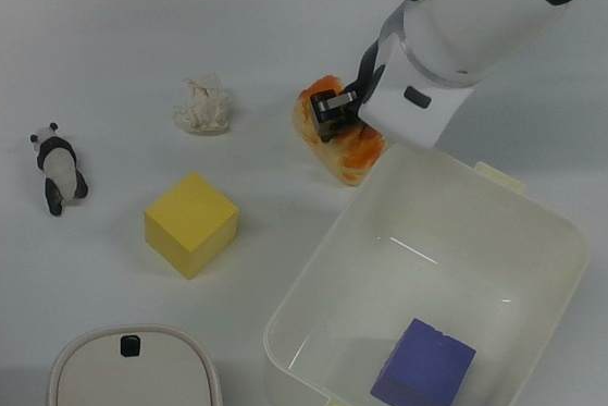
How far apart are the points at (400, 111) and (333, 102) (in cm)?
11.8
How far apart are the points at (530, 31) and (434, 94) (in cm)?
10.2
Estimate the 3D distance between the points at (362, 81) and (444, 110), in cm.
10.3
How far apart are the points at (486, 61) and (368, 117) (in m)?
0.10
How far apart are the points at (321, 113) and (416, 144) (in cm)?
12.5
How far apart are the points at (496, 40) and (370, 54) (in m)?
0.16
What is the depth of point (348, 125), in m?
0.90
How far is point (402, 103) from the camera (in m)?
0.75
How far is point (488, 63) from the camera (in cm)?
72.4
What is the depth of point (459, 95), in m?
0.75
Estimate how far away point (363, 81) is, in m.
0.83
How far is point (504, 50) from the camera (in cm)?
68.8
